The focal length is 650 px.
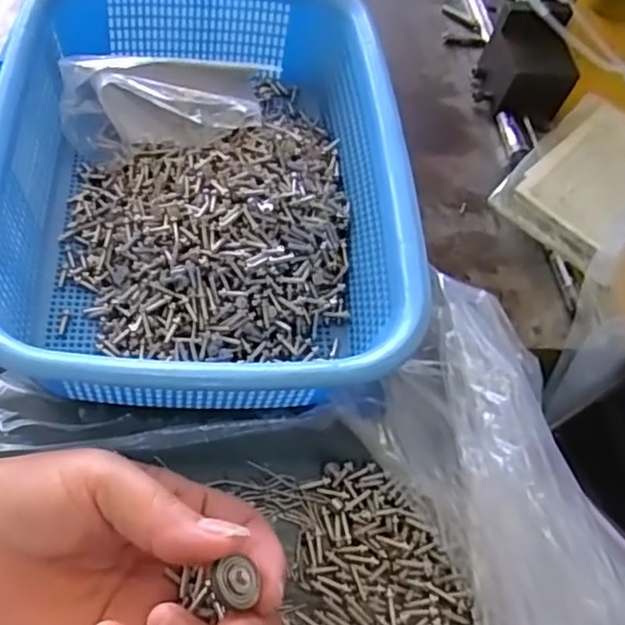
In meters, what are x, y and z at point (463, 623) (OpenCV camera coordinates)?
(0.061, 0.133, 0.295)

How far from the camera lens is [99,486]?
9.07 inches

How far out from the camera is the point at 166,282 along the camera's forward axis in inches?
13.15

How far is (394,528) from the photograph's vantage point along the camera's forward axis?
0.309 metres

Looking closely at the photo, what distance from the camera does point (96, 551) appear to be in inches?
9.70

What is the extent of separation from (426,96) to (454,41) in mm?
64

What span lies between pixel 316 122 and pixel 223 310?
167mm

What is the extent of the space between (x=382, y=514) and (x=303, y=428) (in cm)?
5.2

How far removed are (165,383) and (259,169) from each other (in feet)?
0.527

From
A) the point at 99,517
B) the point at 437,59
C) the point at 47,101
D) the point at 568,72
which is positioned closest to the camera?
the point at 99,517

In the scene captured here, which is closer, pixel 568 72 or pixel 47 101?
pixel 47 101

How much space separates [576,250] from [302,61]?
212 mm

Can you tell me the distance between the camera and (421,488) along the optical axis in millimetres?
324

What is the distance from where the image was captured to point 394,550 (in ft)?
0.993

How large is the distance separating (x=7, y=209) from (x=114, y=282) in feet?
0.221

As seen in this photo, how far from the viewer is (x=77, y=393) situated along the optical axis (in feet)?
1.013

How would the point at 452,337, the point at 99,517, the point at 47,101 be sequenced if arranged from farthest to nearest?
the point at 47,101
the point at 452,337
the point at 99,517

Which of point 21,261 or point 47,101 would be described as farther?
point 47,101

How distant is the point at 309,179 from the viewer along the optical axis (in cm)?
38.2

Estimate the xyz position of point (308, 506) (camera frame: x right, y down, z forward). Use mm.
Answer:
(-4, 90, 309)

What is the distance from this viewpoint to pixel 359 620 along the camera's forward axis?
0.285 metres

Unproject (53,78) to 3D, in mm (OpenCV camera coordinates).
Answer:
(-166, -149, 394)

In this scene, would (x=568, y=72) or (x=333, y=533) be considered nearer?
(x=333, y=533)
